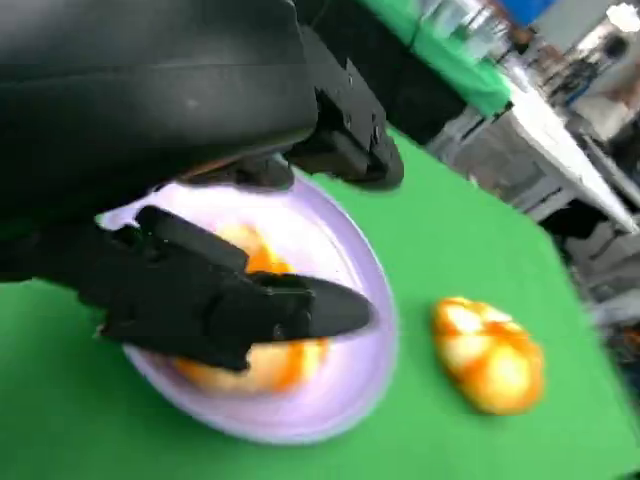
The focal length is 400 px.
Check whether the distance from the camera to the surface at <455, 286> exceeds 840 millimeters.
nope
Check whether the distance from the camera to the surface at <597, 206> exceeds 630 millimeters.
yep
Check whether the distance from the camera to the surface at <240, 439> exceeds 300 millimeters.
nope
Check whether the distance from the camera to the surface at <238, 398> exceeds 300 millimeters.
nope
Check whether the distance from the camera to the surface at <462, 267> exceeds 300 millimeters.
yep
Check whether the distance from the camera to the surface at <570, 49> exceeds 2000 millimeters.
nope
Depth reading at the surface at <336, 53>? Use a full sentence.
The camera's distance to the surface at <336, 53> comes out to 769 millimeters.
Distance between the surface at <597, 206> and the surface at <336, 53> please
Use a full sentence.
Between the surface at <597, 206> and the surface at <336, 53>, the distance is 770 millimeters.
